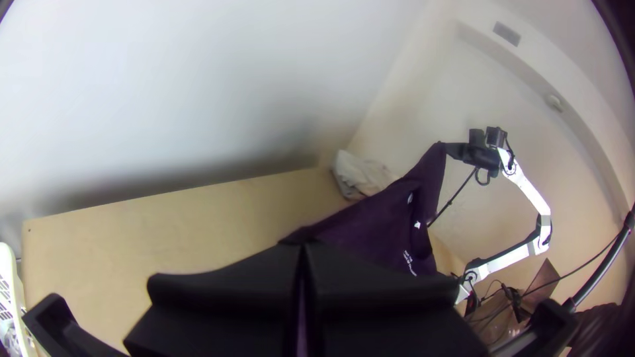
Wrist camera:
**Question:** Estimate depth: the point at column 301, row 152. Answer in metres. Just the number.
**Answer:** 1.067

**Question:** How far from the camera would you say the point at column 416, row 2 is (metres)? Just the number.
**Answer:** 0.790

**Question:** How much distance separates the camera from the point at column 151, row 59 (metres)? Just the number.
**Answer:** 0.393

